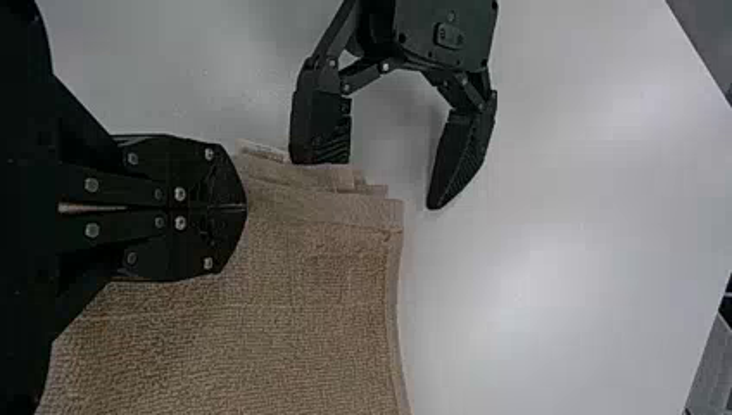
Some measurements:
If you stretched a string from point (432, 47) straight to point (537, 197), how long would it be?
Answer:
~19 cm
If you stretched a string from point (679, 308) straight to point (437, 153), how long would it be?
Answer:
~34 cm
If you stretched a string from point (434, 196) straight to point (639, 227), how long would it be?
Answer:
~26 cm
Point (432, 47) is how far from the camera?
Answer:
~22 cm
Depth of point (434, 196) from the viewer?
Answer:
~28 cm
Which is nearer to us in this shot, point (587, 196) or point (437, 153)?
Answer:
point (437, 153)
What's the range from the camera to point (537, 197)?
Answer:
~34 cm
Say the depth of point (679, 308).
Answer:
~40 cm
